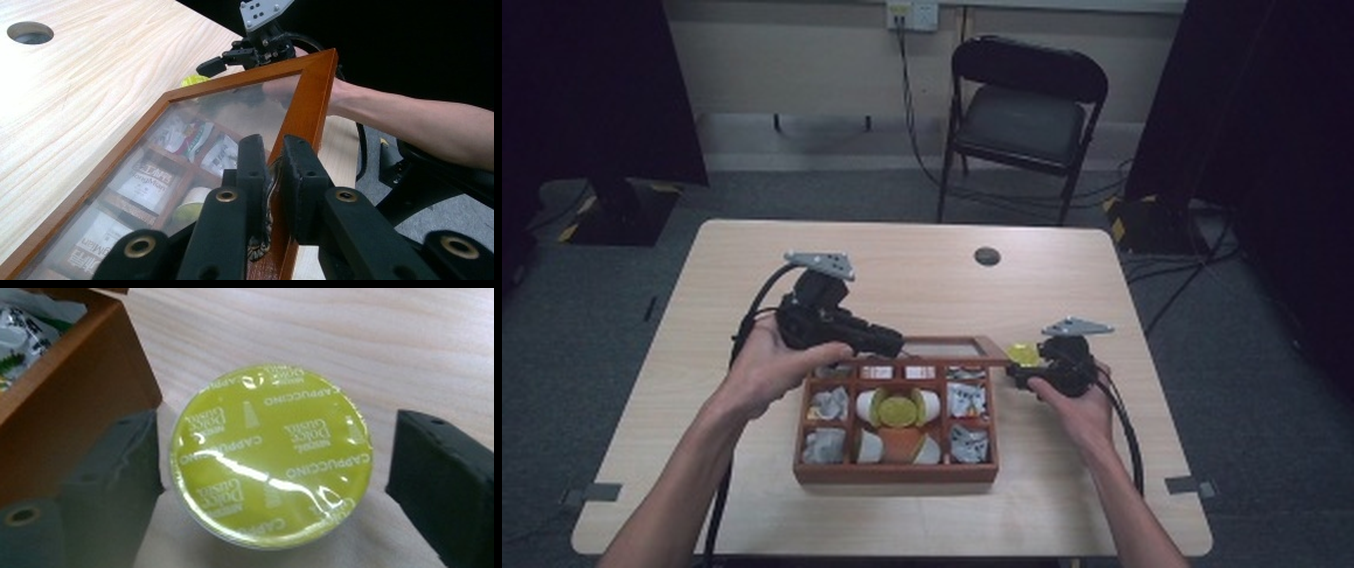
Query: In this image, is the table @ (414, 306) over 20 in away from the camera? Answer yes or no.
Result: No.
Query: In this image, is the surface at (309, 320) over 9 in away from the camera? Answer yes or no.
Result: No.
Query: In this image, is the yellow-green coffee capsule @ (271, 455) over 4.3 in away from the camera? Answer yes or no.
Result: No.
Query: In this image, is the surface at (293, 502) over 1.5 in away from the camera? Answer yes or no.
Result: Yes.
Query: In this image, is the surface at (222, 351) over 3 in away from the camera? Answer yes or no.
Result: Yes.
